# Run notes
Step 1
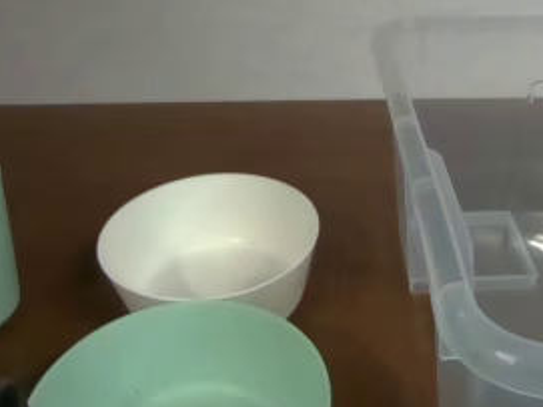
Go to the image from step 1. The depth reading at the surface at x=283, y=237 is 0.391 metres.
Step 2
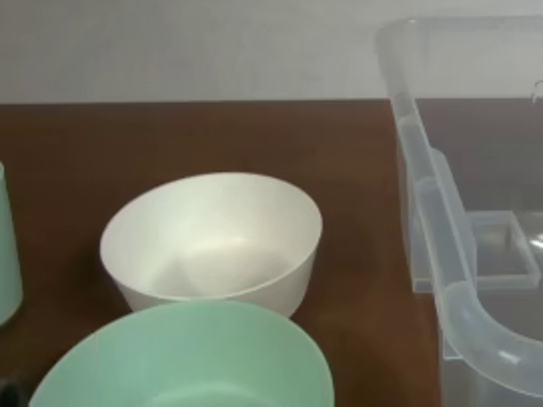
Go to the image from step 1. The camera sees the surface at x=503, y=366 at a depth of 0.149 metres.
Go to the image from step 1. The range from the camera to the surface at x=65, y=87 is 0.660 metres.
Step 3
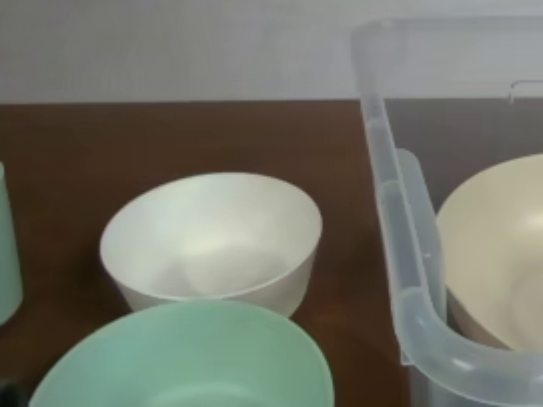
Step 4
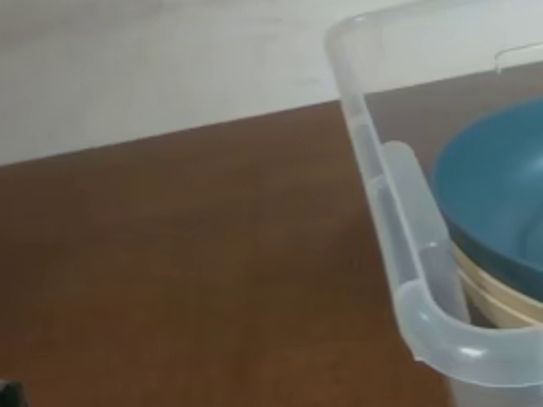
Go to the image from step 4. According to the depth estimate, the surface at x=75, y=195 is 0.583 metres from the camera.
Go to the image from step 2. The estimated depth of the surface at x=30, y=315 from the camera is 0.390 metres.
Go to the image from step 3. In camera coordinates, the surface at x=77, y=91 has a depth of 0.662 metres.
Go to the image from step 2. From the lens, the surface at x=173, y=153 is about 0.554 metres away.
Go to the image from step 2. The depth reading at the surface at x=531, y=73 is 0.375 metres.
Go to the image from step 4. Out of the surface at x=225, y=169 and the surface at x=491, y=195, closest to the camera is the surface at x=491, y=195.
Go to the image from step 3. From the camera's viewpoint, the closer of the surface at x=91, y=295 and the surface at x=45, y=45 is the surface at x=91, y=295.
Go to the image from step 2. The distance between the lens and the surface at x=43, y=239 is 0.458 metres.
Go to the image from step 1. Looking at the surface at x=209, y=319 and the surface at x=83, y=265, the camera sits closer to the surface at x=209, y=319.
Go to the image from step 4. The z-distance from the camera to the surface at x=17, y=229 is 0.556 metres.
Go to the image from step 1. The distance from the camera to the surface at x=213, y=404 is 0.315 metres.
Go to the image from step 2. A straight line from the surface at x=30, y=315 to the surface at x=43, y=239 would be 0.080 metres long.
